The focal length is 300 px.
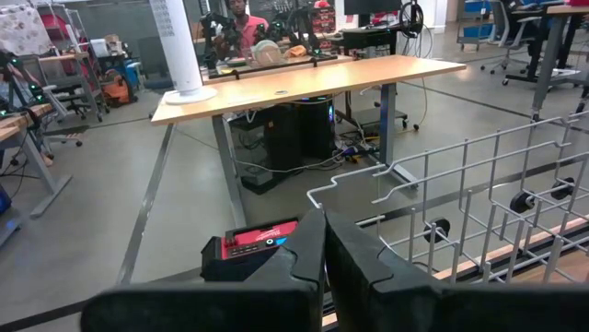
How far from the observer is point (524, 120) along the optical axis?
9.224ft

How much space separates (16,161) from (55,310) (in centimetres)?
212.3

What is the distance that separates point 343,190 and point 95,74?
4519mm

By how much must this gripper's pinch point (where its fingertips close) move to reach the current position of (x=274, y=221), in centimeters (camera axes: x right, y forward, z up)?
(-10.3, 112.9, -20.0)

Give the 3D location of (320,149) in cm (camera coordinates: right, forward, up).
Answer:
(19.8, 251.8, 16.0)

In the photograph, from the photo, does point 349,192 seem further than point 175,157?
No

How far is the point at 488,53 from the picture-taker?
5178mm

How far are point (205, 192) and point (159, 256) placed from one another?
2.272 feet

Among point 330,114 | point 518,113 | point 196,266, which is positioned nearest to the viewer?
point 196,266

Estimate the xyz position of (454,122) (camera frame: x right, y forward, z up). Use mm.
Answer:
(1572, 2970, 467)

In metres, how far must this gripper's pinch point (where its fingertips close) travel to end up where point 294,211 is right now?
1.854

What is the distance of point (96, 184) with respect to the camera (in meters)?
2.623

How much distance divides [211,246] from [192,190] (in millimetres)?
1295

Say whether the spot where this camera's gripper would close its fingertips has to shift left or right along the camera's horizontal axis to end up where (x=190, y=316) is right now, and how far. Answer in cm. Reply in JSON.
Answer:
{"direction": "left", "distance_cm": 2.3}

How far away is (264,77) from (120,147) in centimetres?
233.1

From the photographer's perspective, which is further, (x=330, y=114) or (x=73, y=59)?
(x=73, y=59)

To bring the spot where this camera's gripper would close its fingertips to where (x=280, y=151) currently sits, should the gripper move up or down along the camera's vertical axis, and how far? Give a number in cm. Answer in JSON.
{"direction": "up", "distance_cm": 14.6}

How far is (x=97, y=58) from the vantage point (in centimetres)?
462.7

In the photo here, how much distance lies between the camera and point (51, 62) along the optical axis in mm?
4132

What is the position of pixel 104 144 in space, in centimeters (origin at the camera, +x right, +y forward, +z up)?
(-231.8, 355.7, 29.6)

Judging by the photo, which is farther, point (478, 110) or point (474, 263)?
point (478, 110)

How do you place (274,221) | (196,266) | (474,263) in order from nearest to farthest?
(474,263), (274,221), (196,266)

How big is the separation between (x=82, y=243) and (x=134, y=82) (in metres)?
3.989

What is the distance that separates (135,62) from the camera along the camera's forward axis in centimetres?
504.5

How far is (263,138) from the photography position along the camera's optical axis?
2106 mm

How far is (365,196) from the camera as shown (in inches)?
79.77

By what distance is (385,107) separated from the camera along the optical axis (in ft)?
6.872
